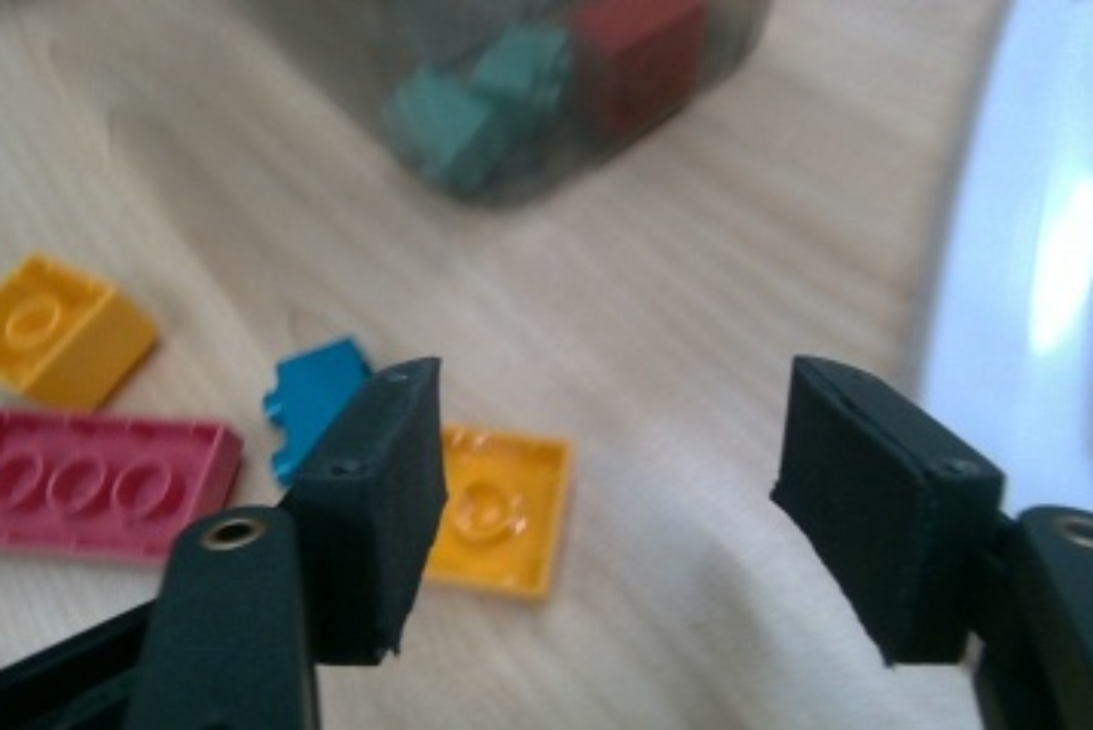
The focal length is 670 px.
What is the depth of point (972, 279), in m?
0.151
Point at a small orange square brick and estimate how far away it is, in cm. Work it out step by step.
Position in the image: (502, 505)
Endpoints: (488, 591), (510, 430)
Size in pixels = sqrt((510 - 488)^2 + (591 - 430)^2) = 162 px
Actual size ≈ 3.3 cm
Depth = focal length * actual size / size in pixels = 670 * 3.3 / 162 = 13.6 cm
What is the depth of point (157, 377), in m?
0.173
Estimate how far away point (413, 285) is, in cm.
18.0
